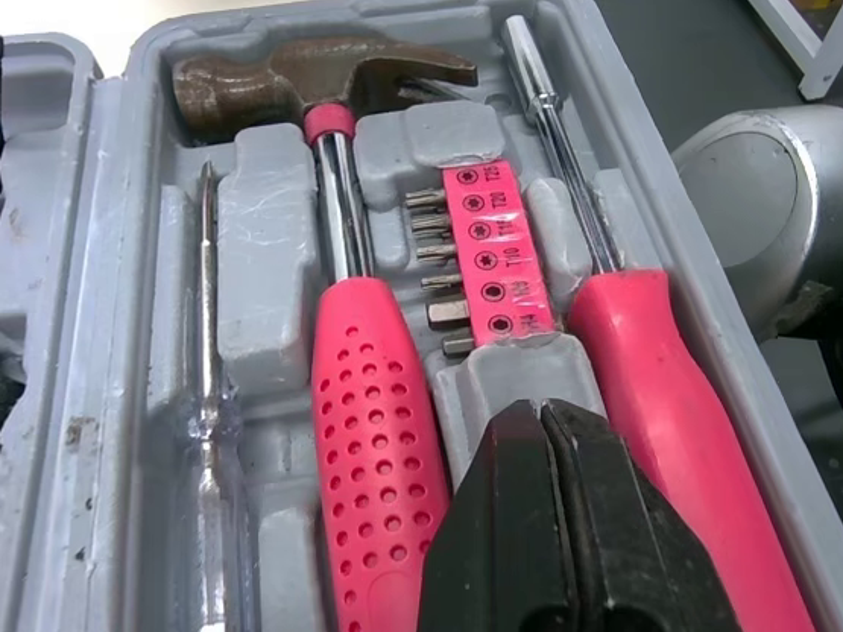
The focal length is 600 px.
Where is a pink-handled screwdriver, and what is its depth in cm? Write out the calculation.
Location: (663, 404)
Edge pixels: (605, 402), (693, 363)
Size in pixels = sqrt((693 - 605)^2 + (402 - 363)^2) = 96 px
True size ≈ 1.7 cm
Depth = focal length * true size / size in pixels = 600 * 1.7 / 96 = 10.6 cm
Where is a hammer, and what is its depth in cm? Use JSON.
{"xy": [380, 461], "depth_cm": 10.1}
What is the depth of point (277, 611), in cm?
9.8
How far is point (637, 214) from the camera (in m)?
0.132
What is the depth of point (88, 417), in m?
0.100
